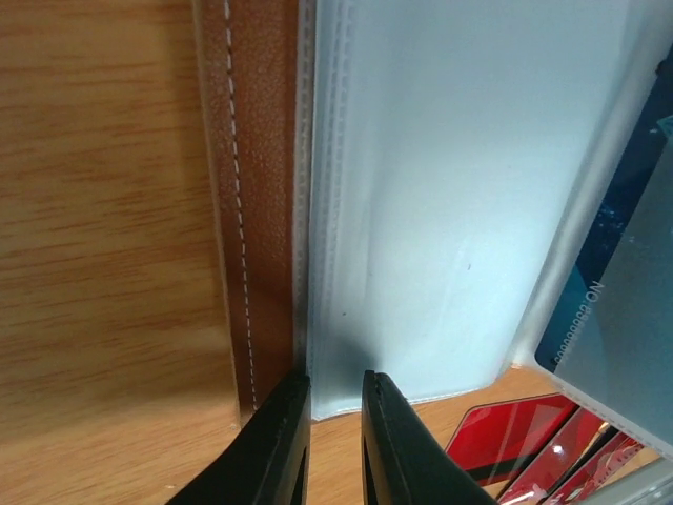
the on-screen vertical direction for getting the red VIP credit card @ <623, 447> to the blue VIP card @ <606, 342> is up
the red VIP credit card @ <623, 447> is the destination; in depth from the camera, the blue VIP card @ <606, 342> goes farther
Direction to move the gripper sideways, toward the blue VIP card @ <606, 342>: right.
The gripper backs away from the red VIP credit card @ <623, 447> by moving to the left.
